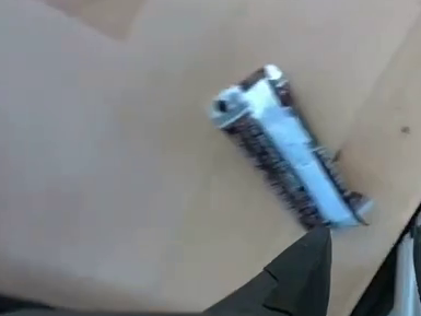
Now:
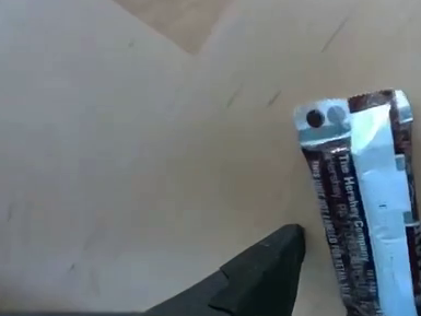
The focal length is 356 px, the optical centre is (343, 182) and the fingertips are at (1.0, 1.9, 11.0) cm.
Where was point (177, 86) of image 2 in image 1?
[112, 68]
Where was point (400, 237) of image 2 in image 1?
[312, 161]
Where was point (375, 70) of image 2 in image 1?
[257, 50]
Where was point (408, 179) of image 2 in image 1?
[300, 120]
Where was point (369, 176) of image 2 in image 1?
[272, 129]
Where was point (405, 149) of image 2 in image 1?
[288, 102]
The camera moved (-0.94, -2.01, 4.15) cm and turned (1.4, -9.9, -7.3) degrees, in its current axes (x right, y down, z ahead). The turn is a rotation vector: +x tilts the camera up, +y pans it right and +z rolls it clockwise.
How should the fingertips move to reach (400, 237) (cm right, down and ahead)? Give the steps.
Match in image 1: (312, 161)
Lens distortion: small
Corrected for the turn = (312, 161) rotated by (-1.4, 9.9, 7.3) degrees = (376, 170)
Disparity in y = 170 - 237 = -67 px
Pixels from centre = 170 - 182 = -12 px
Depth = (focal length · move down - pixels from centre · move ahead) / disparity = (356 · (-2.01) - (-12) · 4.15) / (-67) = (-715.56 - (-49.8)) / (-67) = -665.76 / (-67) = 9.9 cm
Right of the camera = (x - centre x) · depth / focal length = (400 - 343) · 9.9 / 356 = 1.6 cm
Down from the camera = (y - centre y) · depth / focal length = (237 - 182) · 9.9 / 356 = 1.5 cm
From the fingertips = (right, down, depth) - fingertips = (1.6, 1.5, 9.9) - (1.0, 1.9, 11.0) = (0.6, -0.4, -1.1) cm
Would closing now pinch that exact spot? yes
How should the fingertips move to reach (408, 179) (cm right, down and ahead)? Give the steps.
Match in image 1: (300, 120)
Lens distortion: small
Corrected for the turn = (300, 120) rotated by (-1.4, 9.9, 7.3) degrees = (369, 128)
Disparity in y = 128 - 179 = -51 px
Pixels from centre = 128 - 182 = -54 px
Depth = (focal length · move down - pixels from centre · move ahead) / disparity = (356 · (-2.01) - (-54) · 4.15) / (-51) = (-715.56 - (-224.1)) / (-51) = -491.46 / (-51) = 9.6 cm
Right of the camera = (x - centre x) · depth / focal length = (408 - 343) · 9.6 / 356 = 1.8 cm
Down from the camera = (y - centre y) · depth / focal length = (179 - 182) · 9.6 / 356 = -0.1 cm
From the fingertips = (right, down, depth) - fingertips = (1.8, -0.1, 9.6) - (1.0, 1.9, 11.0) = (0.8, -2.0, -1.4) cm
Would closing now pinch that exact spot? no
